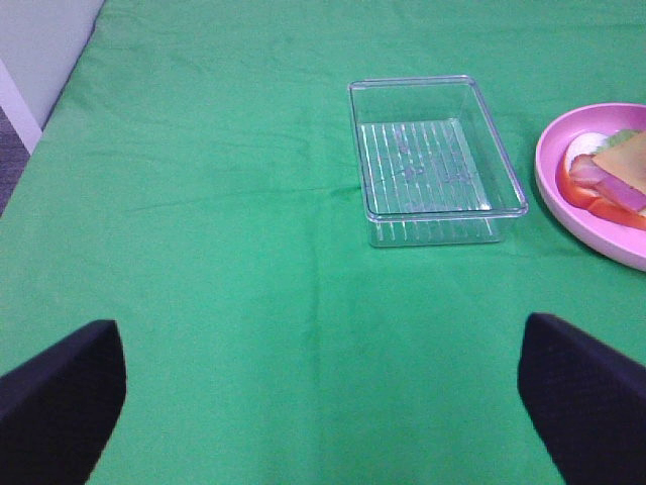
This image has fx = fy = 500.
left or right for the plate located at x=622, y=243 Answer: right
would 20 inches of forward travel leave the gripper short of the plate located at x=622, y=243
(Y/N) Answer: N
